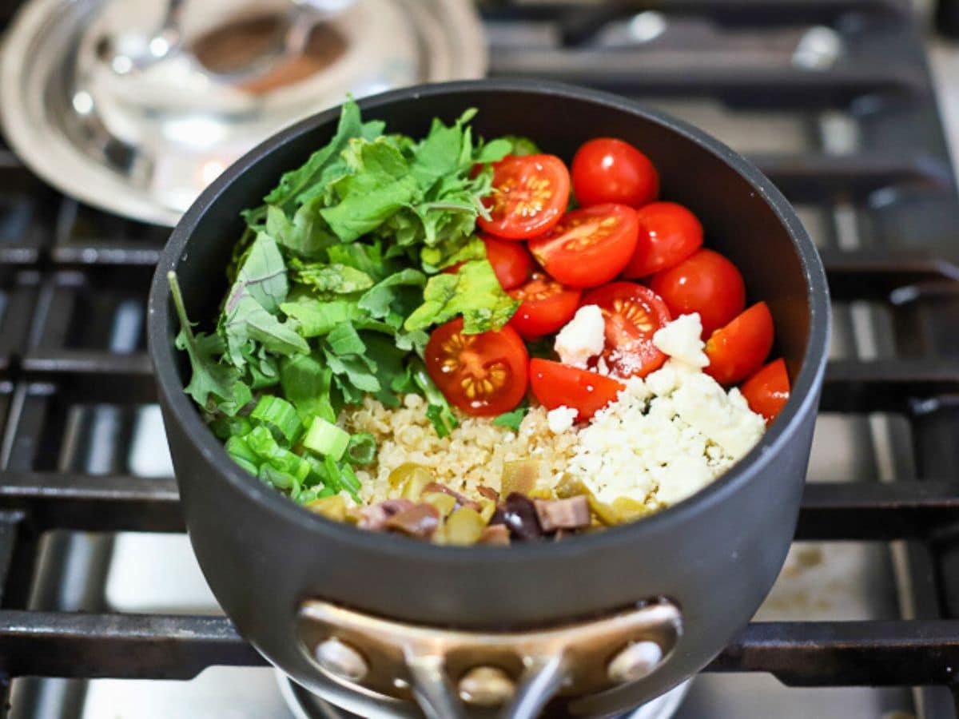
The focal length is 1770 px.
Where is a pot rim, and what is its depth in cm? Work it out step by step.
Pixel: (531, 550)
Edge pixels: (153, 358), (829, 334)
Size in pixels = √((829 - 153)² + (358 - 334)²) = 676 px
True size ≈ 16.3 cm
Distance from the camera = focal length · true size / size in pixels = 1770 · 16.3 / 676 = 42.7 cm
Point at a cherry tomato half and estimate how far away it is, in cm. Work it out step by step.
Pixel: (588, 244)
Edge pixels: (540, 264), (638, 224)
Size in pixels = √((638 - 540)² + (264 - 224)²) = 106 px
True size ≈ 3.0 cm
Distance from the camera = focal length · true size / size in pixels = 1770 · 3.0 / 106 = 50.1 cm
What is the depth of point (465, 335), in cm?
49.5
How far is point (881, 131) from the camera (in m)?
0.647
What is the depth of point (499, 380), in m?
0.495
